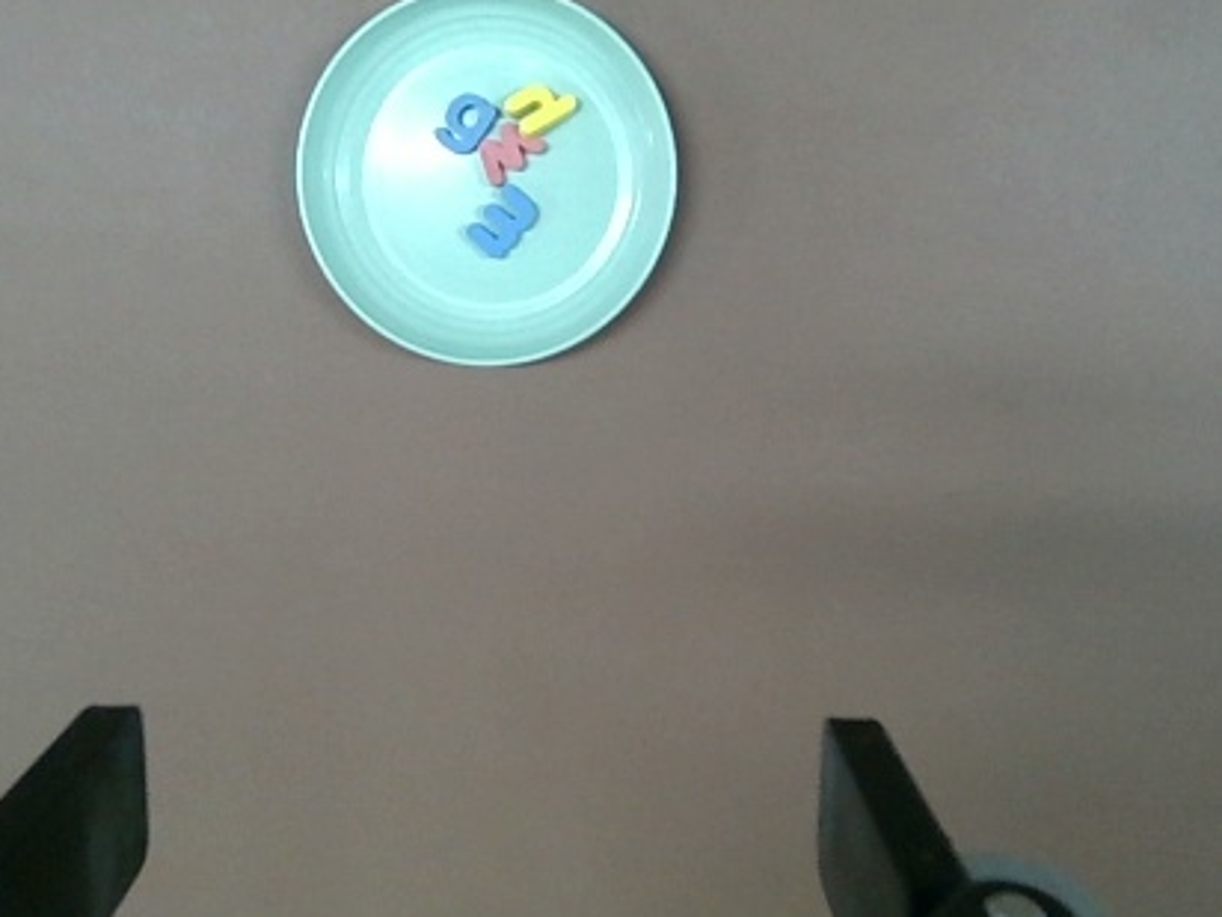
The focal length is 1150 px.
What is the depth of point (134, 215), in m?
0.639
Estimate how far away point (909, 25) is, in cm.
60.9
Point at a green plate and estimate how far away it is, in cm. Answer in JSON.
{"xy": [565, 244], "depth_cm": 62.5}
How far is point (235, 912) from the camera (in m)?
0.682
